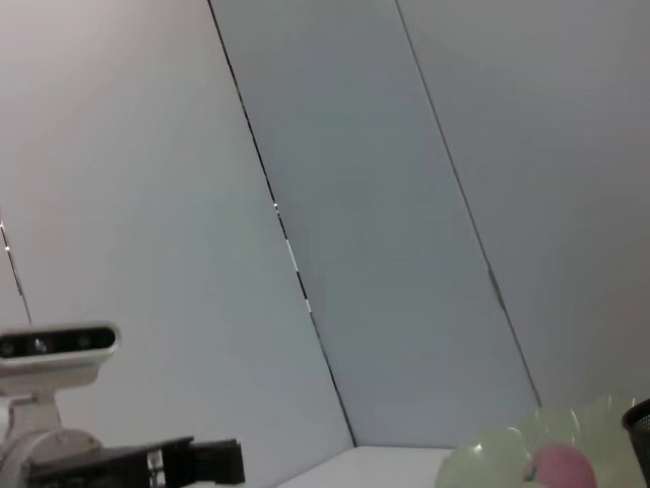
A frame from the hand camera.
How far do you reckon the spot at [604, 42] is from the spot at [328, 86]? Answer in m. 0.396 m
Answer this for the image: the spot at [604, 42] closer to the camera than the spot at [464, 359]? yes
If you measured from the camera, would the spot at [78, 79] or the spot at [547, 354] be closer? the spot at [547, 354]
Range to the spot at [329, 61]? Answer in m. 0.832 m
